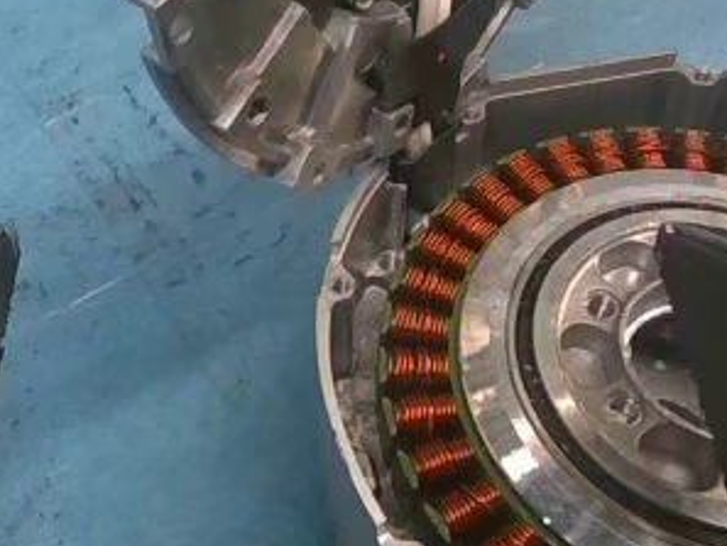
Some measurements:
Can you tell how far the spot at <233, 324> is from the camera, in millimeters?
Roughly 154 mm.
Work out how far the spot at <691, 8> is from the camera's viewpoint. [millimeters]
206 mm from the camera.
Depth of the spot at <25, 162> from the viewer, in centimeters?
The camera is 17.2 cm from the spot at <25, 162>.
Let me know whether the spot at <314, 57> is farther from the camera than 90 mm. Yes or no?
Yes
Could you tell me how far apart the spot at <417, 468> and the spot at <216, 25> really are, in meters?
Looks like 0.056 m.
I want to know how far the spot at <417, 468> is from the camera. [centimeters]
I'd estimate 11.7 cm.
